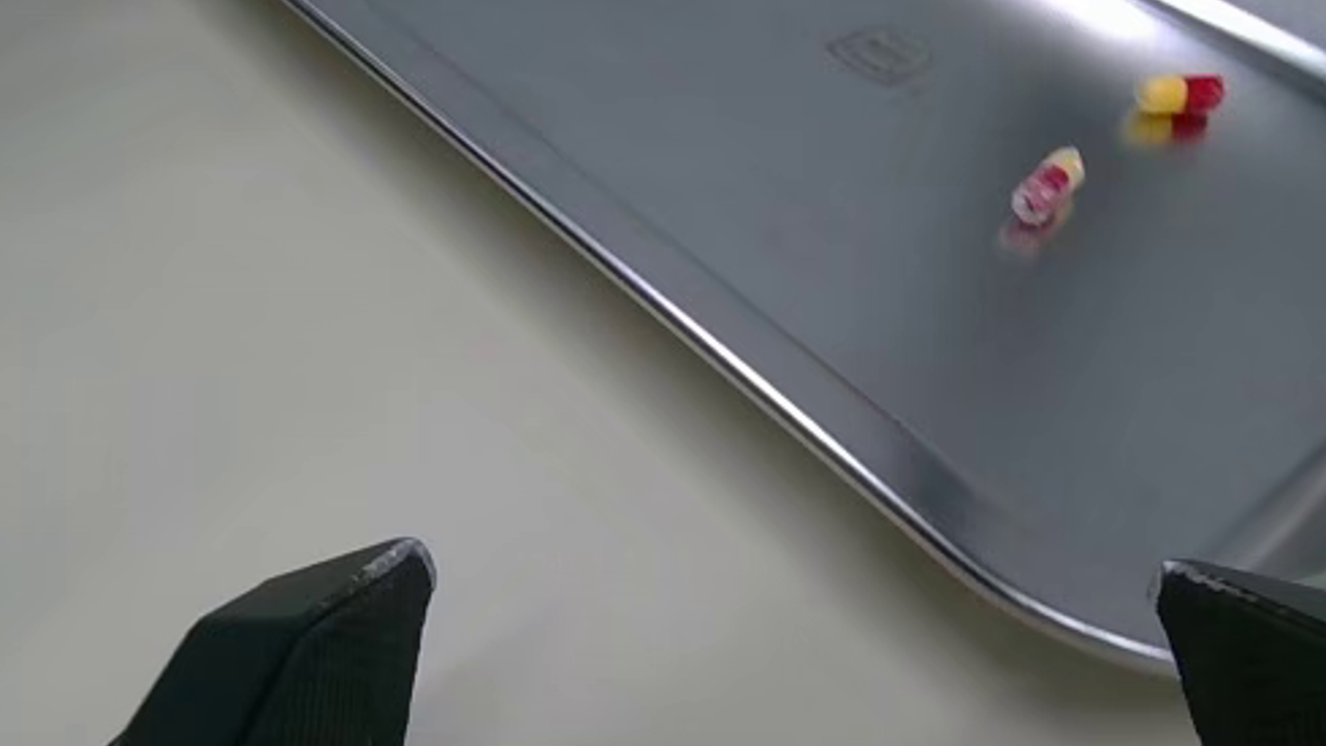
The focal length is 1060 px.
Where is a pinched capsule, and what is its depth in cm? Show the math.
Location: (1194, 93)
Edges: (1137, 94), (1224, 94)
Size in pixels = 1224 - 1137 = 87 px
Actual size: about 1.9 cm
Depth = focal length * actual size / size in pixels = 1060 * 1.9 / 87 = 23.1 cm
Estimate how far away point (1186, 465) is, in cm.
16.8
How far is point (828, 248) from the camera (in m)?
0.194
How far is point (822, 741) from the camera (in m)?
0.136
